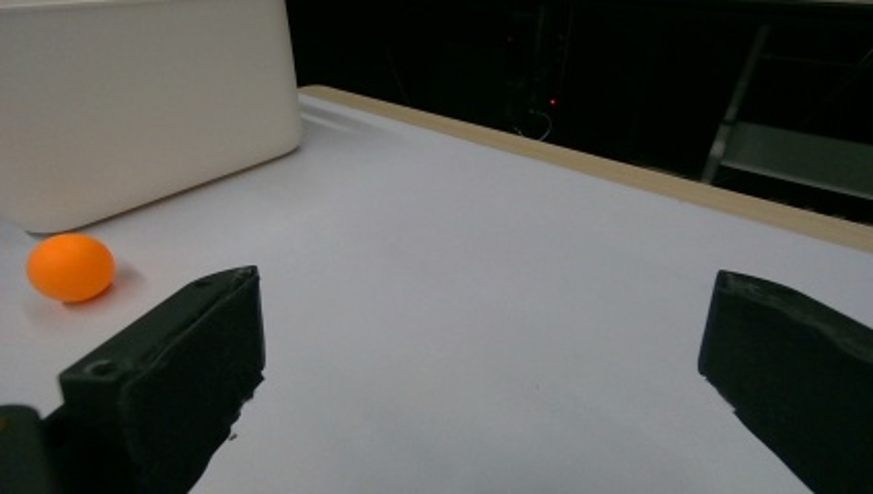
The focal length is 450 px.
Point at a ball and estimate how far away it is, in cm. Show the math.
Position in the image: (71, 268)
Endpoints: (71, 233), (71, 303)
Size in the image = 303 - 233 = 70 px
Physical size ≈ 4.0 cm
Distance = focal length × physical size / size in the image = 450 × 4.0 / 70 = 25.7 cm
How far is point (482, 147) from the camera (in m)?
0.443
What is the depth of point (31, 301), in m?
0.271
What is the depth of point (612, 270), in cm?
27.0
